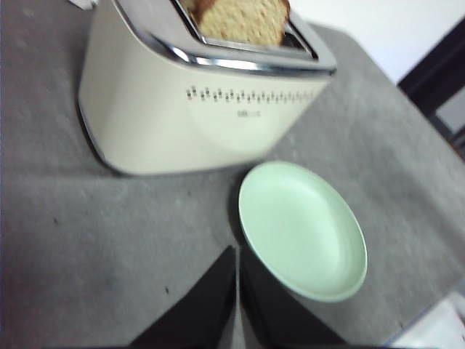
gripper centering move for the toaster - left: 3.9 centimetres and up: 2.1 centimetres
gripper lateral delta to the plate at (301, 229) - right: 8.9 centimetres
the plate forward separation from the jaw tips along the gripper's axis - 30.3 centimetres
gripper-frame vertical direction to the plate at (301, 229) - down
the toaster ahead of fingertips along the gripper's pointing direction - 20.3 centimetres
